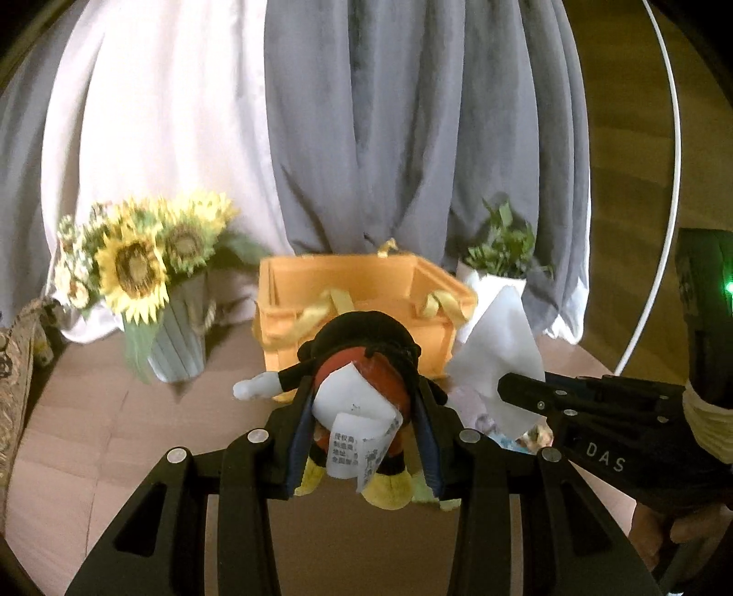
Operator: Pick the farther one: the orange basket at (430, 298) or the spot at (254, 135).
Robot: The spot at (254, 135).
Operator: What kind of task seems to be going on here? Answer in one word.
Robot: Tidying
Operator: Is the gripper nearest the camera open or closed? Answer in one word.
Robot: Closed
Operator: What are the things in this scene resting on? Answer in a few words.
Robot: A brown tabletop
